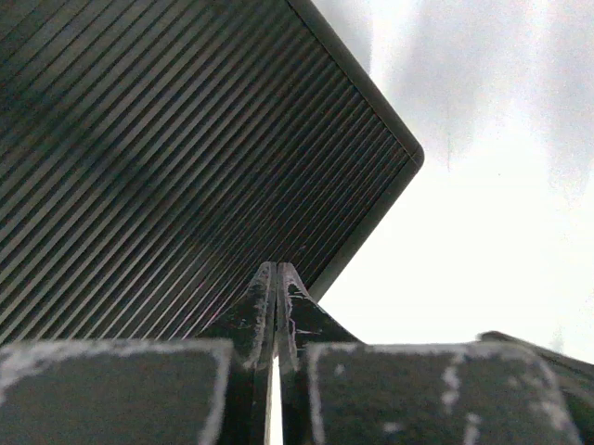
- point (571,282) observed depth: 0.46 m.
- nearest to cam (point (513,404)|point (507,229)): Point (513,404).
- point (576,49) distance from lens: 0.39 m.
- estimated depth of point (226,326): 0.08 m.
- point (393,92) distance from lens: 0.30 m.
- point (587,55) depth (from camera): 0.40 m.
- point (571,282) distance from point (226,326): 0.50 m.
